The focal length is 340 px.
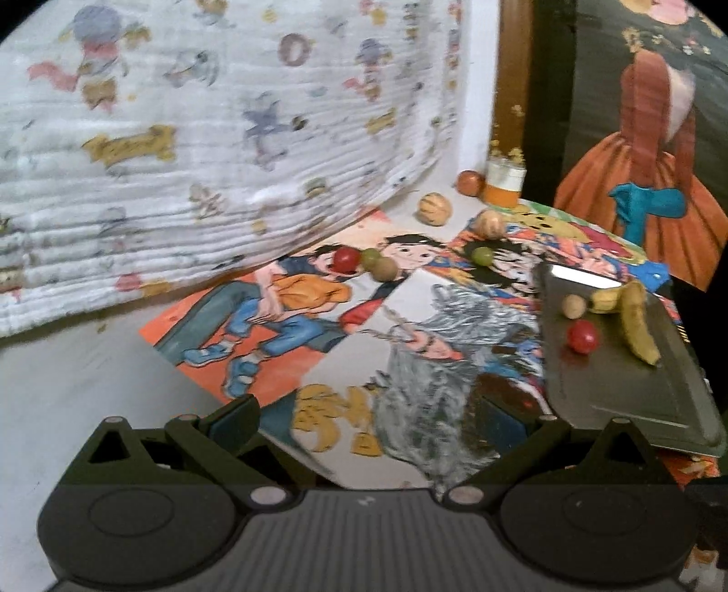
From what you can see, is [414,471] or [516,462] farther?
[414,471]

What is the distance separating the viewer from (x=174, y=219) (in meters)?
0.23

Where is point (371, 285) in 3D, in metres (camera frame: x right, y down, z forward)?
(0.004, -0.031, 0.346)

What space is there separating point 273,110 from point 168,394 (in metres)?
0.25

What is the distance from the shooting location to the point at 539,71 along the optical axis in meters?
0.64

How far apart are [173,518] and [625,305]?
403mm

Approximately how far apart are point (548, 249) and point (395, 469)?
0.45m

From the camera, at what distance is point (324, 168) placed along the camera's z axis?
0.34 meters

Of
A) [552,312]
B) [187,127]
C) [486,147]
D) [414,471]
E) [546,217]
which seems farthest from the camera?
[486,147]

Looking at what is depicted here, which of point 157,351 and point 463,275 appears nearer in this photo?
point 157,351

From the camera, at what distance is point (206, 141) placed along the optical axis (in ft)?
0.71

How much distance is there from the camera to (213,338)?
25.4cm

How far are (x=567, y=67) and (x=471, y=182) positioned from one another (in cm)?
50.4

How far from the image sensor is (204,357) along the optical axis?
236 millimetres

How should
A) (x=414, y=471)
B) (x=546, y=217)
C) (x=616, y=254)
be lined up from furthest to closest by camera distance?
(x=546, y=217) → (x=616, y=254) → (x=414, y=471)

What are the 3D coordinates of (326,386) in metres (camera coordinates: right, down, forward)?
(-0.027, 0.047, 0.219)

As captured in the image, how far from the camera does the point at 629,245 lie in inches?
22.47

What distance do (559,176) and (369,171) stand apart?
706mm

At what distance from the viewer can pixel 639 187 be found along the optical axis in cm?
65.9

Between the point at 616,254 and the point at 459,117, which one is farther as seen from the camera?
the point at 459,117

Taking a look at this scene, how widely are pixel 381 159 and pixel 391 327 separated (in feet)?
0.83

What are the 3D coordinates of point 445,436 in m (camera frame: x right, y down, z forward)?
(0.046, 0.072, 0.188)

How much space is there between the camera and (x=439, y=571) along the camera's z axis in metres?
0.04
